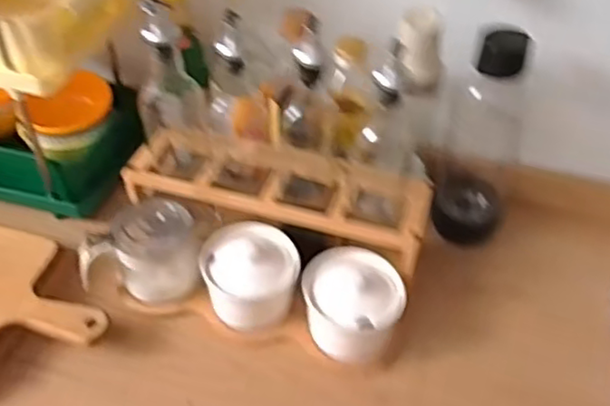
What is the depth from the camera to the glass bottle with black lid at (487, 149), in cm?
70.0
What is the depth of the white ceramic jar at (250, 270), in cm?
66.3
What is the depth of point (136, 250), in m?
0.63
